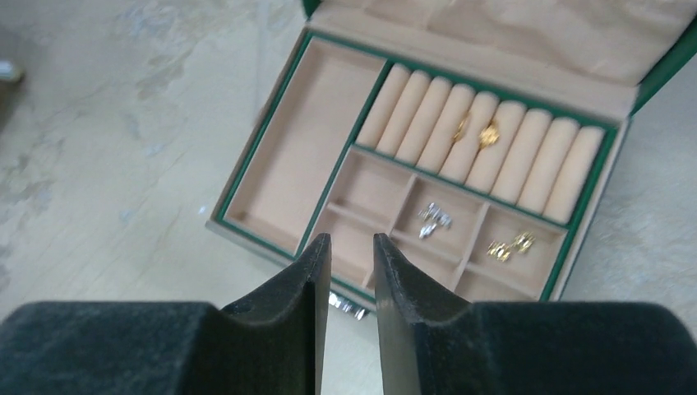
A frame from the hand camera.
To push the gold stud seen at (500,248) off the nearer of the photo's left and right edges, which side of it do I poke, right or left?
left
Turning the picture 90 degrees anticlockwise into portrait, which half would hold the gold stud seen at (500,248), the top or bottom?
top
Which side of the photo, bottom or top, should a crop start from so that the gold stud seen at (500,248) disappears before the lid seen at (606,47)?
bottom
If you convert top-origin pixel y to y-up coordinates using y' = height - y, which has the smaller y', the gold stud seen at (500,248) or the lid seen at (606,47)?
the gold stud
